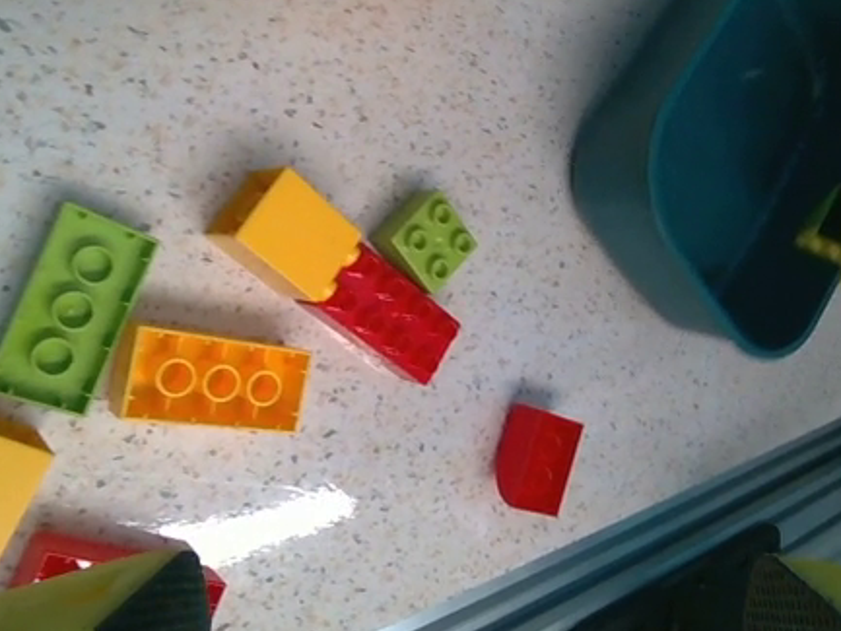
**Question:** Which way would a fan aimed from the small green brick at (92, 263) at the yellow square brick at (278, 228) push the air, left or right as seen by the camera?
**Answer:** right

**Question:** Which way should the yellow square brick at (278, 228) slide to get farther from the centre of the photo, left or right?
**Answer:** left

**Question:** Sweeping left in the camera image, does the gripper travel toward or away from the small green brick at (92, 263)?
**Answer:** toward

